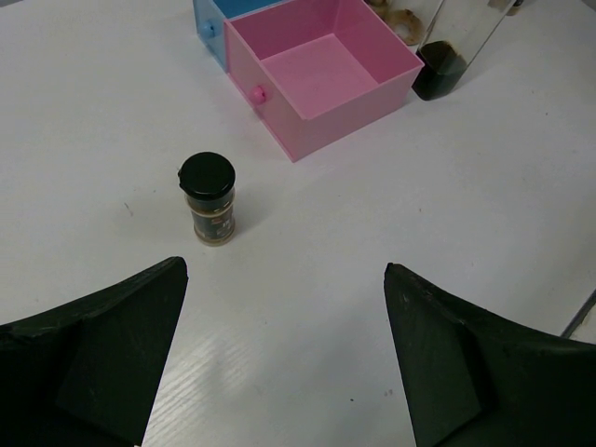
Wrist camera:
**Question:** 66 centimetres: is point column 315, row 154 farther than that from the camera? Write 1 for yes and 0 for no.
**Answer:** 0

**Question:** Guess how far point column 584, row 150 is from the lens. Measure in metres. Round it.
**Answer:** 0.48 metres.

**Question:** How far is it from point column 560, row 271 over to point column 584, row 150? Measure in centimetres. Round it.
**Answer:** 19 centimetres.

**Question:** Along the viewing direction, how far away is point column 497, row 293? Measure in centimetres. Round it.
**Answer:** 38 centimetres.

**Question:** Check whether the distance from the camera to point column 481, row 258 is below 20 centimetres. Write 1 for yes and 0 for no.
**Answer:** 0

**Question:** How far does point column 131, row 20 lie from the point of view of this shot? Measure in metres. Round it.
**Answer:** 0.45 metres.

